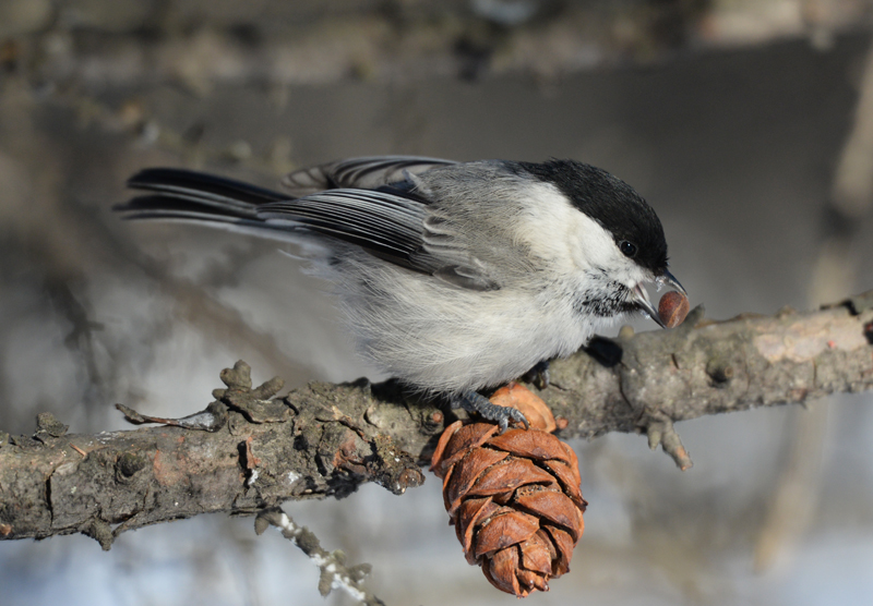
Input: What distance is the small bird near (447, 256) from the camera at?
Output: The small bird near (447, 256) appears at a camera distance of 19.2 centimetres.
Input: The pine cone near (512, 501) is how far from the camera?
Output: Looking through the camera, the pine cone near (512, 501) is about 15.4 centimetres away.
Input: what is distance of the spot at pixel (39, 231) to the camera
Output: From the viewpoint of this photo, the spot at pixel (39, 231) is 23.2 centimetres away.
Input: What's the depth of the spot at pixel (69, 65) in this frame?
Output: Along the camera's viewing axis, the spot at pixel (69, 65) is 22.4 centimetres out.
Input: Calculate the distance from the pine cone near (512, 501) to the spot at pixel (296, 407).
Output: The Euclidean distance from the pine cone near (512, 501) to the spot at pixel (296, 407) measures 4.7 centimetres.
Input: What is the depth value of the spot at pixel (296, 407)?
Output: Along the camera's viewing axis, the spot at pixel (296, 407) is 17.4 centimetres out.
